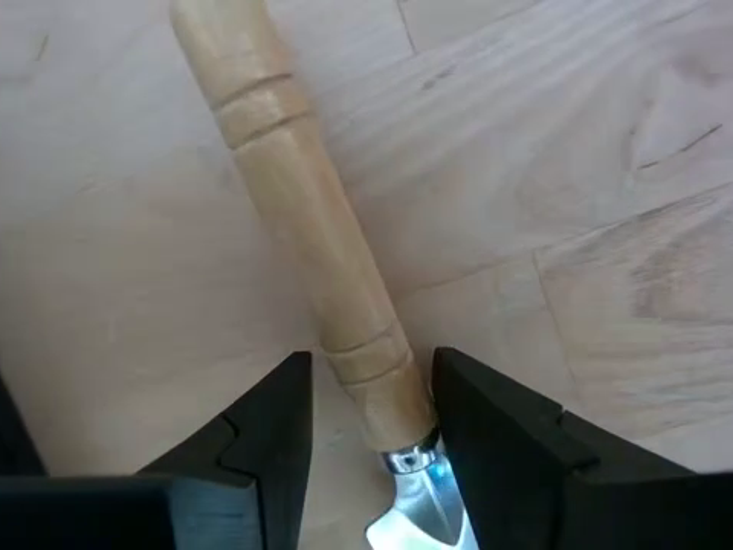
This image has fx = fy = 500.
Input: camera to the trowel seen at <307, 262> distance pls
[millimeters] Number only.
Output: 98
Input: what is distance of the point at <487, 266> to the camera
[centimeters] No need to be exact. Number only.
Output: 12
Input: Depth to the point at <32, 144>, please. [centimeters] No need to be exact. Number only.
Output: 11
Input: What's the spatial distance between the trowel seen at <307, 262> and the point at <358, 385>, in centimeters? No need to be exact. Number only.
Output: 3
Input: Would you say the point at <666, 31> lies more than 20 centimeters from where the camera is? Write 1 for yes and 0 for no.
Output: 0
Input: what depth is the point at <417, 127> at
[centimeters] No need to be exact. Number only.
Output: 11
